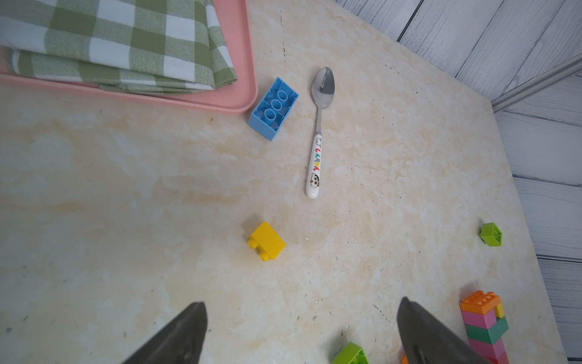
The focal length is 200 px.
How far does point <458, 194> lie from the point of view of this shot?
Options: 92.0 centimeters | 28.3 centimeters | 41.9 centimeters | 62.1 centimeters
41.9 centimeters
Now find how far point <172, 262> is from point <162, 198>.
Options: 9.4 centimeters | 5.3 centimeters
5.3 centimeters
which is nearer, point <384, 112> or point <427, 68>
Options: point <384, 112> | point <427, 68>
point <384, 112>
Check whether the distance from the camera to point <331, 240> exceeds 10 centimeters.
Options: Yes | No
Yes
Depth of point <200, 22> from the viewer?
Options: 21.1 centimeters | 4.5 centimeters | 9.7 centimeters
21.1 centimeters
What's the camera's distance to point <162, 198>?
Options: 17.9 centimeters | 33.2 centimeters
17.9 centimeters
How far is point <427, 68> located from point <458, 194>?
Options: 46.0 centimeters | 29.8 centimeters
29.8 centimeters
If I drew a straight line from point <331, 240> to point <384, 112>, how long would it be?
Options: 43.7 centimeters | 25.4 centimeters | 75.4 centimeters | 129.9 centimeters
25.4 centimeters
